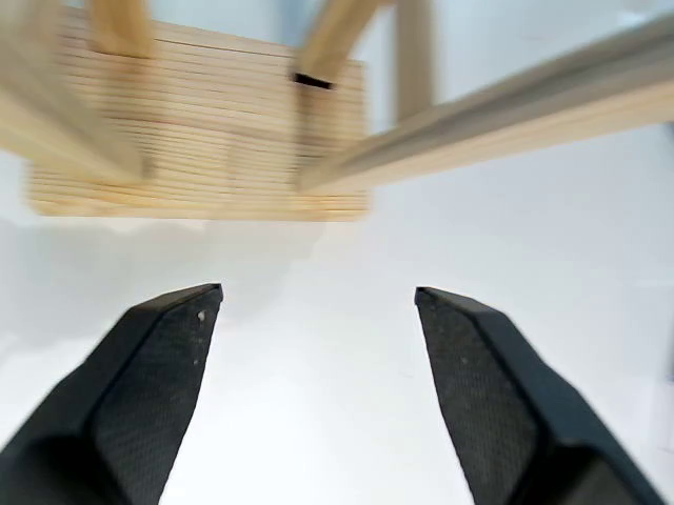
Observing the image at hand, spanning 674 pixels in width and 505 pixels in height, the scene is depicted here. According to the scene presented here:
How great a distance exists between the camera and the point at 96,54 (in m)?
0.175

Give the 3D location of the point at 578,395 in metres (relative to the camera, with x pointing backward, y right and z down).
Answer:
(-0.057, 0.044, 0.022)

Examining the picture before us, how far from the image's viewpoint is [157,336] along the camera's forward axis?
67 mm

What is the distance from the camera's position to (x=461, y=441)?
7.3 cm

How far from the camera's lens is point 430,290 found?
3.73 inches

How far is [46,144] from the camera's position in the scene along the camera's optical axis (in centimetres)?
11.1

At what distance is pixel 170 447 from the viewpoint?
73 mm

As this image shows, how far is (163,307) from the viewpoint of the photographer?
0.073 meters

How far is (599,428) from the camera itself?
0.054 metres

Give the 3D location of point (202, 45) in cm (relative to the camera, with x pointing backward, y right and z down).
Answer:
(-21.1, -8.6, -14.9)

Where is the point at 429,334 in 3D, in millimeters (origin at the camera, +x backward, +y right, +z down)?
(-95, 29, 19)

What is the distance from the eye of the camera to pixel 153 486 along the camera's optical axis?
66mm
